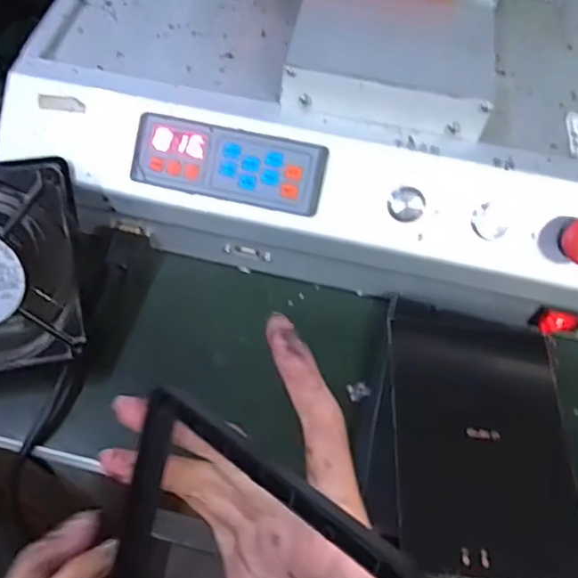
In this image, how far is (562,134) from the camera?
0.378 meters

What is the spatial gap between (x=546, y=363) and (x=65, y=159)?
0.328 meters

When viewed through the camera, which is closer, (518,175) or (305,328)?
(518,175)

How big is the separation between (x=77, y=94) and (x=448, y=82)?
221 mm

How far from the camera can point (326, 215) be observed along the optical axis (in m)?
0.369

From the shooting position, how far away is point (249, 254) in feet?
1.402

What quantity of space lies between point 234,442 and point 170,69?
0.257 m

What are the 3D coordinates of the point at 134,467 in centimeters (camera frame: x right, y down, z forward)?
(-6.1, 6.9, 24.5)

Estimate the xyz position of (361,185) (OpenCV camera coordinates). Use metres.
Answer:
(0.042, -0.062, 0.364)

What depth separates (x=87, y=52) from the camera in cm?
37.7

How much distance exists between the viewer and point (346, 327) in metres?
0.436

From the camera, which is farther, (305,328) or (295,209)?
(305,328)

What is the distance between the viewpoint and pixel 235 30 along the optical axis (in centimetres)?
39.8

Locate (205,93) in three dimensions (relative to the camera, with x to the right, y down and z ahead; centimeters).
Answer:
(-5.2, -12.2, 36.9)

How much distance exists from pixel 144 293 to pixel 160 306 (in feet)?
0.048

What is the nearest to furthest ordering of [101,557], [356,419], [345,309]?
[101,557]
[356,419]
[345,309]

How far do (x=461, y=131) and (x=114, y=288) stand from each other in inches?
9.51

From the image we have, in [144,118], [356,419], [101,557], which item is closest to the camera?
[101,557]

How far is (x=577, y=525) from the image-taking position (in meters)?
0.366

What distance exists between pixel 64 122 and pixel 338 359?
0.237 metres

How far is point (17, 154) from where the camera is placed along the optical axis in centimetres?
36.2

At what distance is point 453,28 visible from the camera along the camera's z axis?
14.48 inches

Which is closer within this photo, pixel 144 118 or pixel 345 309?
pixel 144 118
